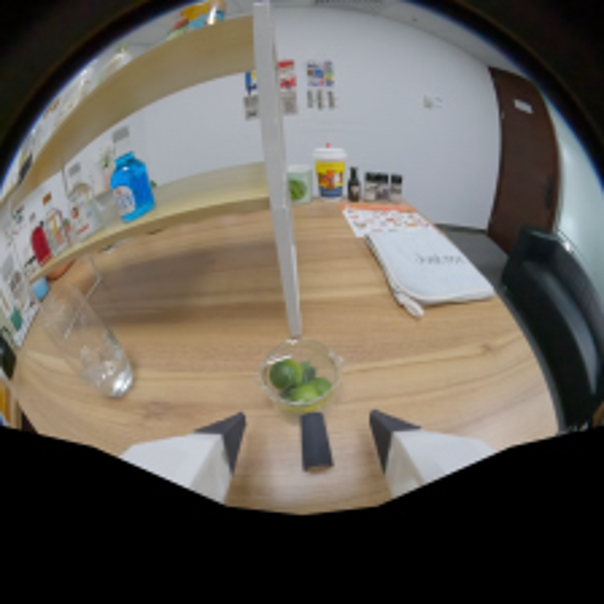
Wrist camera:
Q: In three-dimensional space, how far apart are the point at (316,330) and the point at (187,443) (inches)?
A: 8.1
Q: i need the depth for the point at (165,349)
(in inches)
A: 10.2
Q: Depth reading at the point at (187,443) (inches)?
A: 3.1
